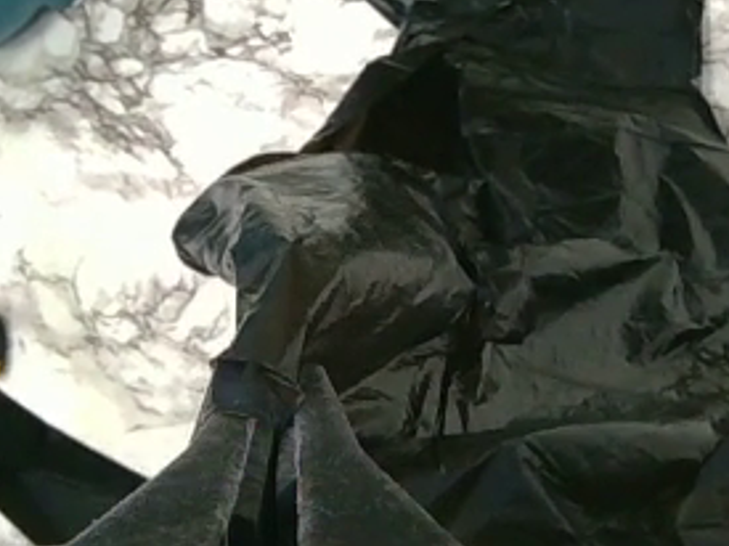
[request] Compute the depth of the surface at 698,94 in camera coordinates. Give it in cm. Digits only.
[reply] 37.6
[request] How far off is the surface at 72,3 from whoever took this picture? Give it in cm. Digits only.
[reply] 60.6
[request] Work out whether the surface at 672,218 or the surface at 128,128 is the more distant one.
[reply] surface at 128,128
